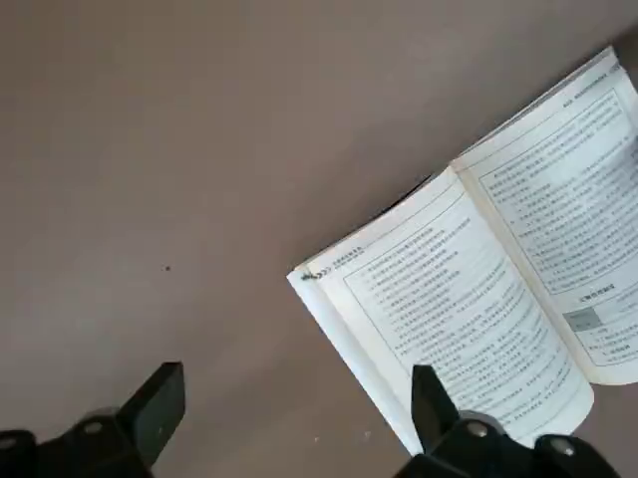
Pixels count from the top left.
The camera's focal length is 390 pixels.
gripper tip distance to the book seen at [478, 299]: 193 mm
